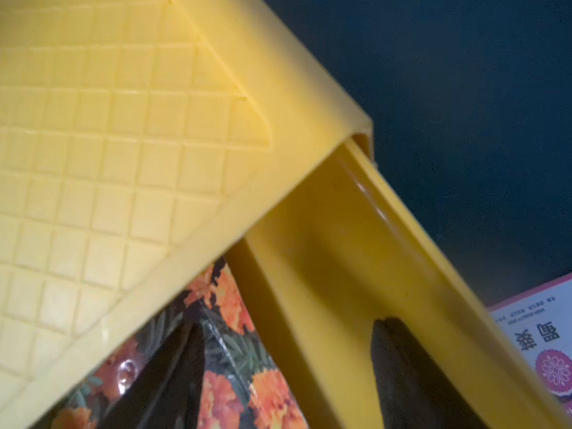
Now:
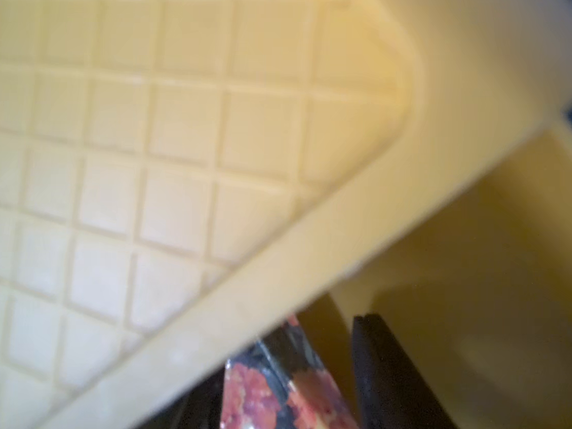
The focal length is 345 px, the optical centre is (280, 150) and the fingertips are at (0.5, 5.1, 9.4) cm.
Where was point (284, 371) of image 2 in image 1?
[246, 375]
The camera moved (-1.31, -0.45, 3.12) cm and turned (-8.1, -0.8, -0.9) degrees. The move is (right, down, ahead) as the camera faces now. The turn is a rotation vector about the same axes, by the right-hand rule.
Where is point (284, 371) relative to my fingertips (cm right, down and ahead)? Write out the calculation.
In image 1: (246, 375)
Lens distortion: small
With the camera's turn undone = (246, 375) rotated by (8.1, 0.8, 0.9) degrees = (250, 310)
Shift in y = 310 - 371 = -61 px
Pixels from centre = 310 - 150 = 160 px
Depth = (focal length * move down - pixels from centre * move ahead) / shift = (345 * (-0.45) - 160 * 3.12) / (-61) = (-155.25 - 499.2) / (-61) = -654.45 / (-61) = 10.7 cm
Right of the camera: about 0.1 cm
Down from the camera: about 6.4 cm
Offset = (right, down, depth) - fingertips = (0.1, 6.4, 10.7) - (0.5, 5.1, 9.4) = (-0.4, 1.3, 1.3) cm
Between the fingers? maybe
